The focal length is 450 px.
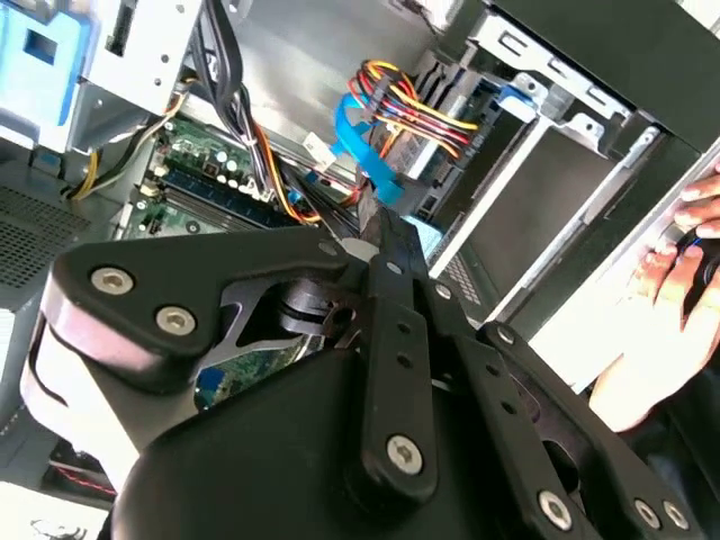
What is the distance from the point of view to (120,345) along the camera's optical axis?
6.8 cm

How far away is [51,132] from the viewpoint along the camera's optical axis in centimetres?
19.2

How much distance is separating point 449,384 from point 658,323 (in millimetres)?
414

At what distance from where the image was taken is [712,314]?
0.384 metres

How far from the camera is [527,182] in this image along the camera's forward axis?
309 mm

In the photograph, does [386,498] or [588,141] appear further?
[588,141]

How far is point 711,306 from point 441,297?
380mm

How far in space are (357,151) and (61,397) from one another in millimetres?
141

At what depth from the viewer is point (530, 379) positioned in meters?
0.109

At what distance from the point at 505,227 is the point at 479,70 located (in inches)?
5.08

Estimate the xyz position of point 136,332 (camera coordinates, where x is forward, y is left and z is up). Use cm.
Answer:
(6.8, 3.4, -1.0)

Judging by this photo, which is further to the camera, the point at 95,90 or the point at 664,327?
the point at 664,327

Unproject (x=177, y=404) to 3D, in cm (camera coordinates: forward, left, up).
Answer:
(7.2, 3.0, -2.3)

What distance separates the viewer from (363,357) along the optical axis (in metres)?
0.087

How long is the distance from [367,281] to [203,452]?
2.64 inches

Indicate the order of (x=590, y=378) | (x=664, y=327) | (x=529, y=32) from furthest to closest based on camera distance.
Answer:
1. (x=590, y=378)
2. (x=664, y=327)
3. (x=529, y=32)

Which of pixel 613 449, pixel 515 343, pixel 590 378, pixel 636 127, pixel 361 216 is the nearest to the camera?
pixel 613 449

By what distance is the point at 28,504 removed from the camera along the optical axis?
30.8 cm

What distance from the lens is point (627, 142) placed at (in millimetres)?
199

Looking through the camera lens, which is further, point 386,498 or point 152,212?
point 152,212

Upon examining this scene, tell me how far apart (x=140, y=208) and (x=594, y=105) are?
330 millimetres

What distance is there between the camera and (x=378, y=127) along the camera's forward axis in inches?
12.29

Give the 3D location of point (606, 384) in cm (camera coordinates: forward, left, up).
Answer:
(55.2, -31.0, -14.7)
